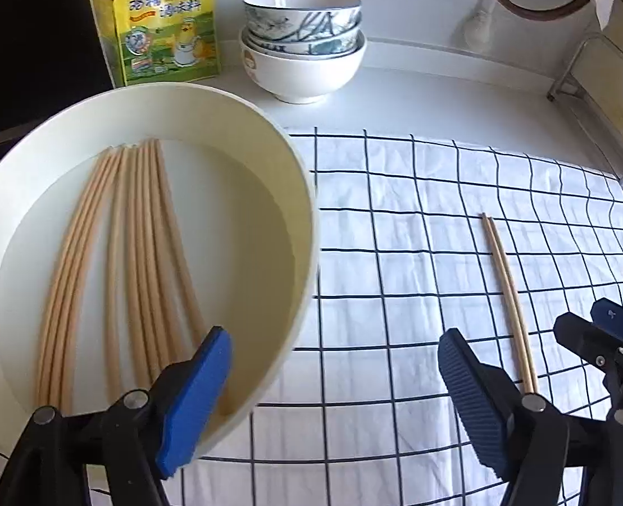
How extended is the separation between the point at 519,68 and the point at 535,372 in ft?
1.502

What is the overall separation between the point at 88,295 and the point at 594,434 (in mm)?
277

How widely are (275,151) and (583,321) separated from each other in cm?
21.5

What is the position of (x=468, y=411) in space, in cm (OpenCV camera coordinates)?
(4.5, 4.7, 8.5)

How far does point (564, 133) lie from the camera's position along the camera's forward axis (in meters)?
0.402

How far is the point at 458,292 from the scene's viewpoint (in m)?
0.257

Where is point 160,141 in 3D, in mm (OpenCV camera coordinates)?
(-138, -99, 279)

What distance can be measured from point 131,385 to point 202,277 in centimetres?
8.7

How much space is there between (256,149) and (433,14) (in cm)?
32.7

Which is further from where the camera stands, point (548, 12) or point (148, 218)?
point (548, 12)

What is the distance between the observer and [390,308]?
0.246 meters

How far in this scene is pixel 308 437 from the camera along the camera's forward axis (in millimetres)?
199

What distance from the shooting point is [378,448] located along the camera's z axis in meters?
0.196

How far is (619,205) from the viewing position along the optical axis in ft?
0.999

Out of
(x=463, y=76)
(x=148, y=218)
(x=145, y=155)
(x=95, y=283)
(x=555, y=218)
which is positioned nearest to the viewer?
(x=95, y=283)

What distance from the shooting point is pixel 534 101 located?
1.422 feet

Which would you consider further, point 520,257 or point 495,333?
point 520,257

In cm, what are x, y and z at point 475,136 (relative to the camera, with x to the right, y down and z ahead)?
(19.7, -14.1, 36.5)

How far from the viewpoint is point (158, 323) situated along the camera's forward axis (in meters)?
0.201

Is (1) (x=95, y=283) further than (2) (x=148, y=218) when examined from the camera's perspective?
No

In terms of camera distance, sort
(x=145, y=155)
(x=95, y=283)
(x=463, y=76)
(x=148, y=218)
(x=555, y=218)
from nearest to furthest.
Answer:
(x=95, y=283), (x=148, y=218), (x=145, y=155), (x=555, y=218), (x=463, y=76)

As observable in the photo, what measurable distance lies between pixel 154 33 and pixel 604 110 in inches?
24.77

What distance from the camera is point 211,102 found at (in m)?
0.243
